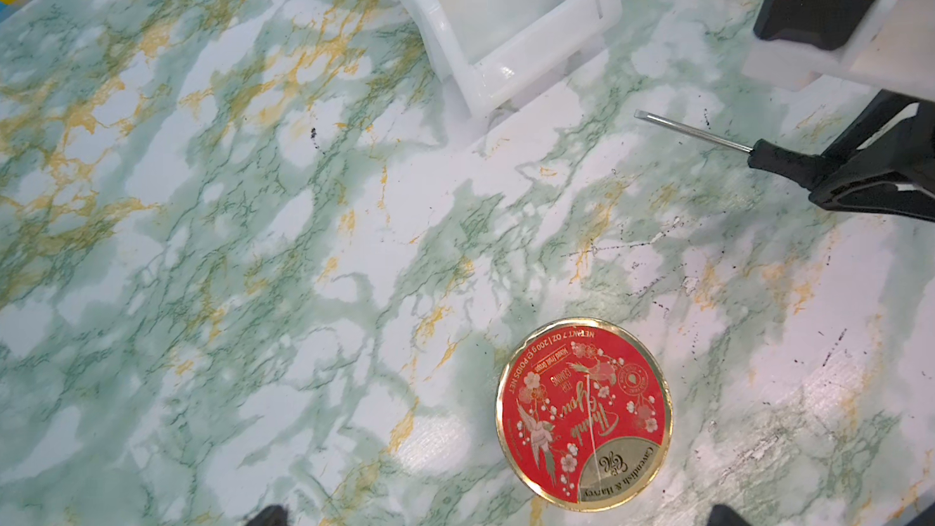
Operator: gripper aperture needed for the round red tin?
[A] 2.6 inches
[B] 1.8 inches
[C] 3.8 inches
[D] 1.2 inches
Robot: C
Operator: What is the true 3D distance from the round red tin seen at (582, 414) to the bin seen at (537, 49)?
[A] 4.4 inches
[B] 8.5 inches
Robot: B
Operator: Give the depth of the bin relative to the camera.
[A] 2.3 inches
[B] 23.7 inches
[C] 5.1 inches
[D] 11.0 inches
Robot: D
